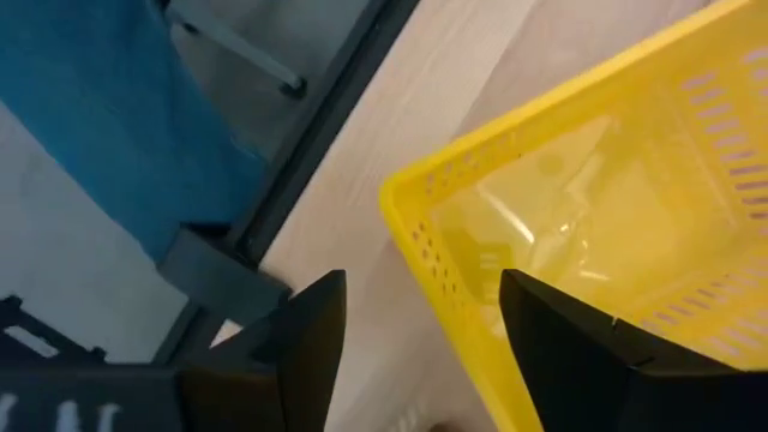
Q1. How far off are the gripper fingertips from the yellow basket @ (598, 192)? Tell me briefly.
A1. Estimated at 11 centimetres.

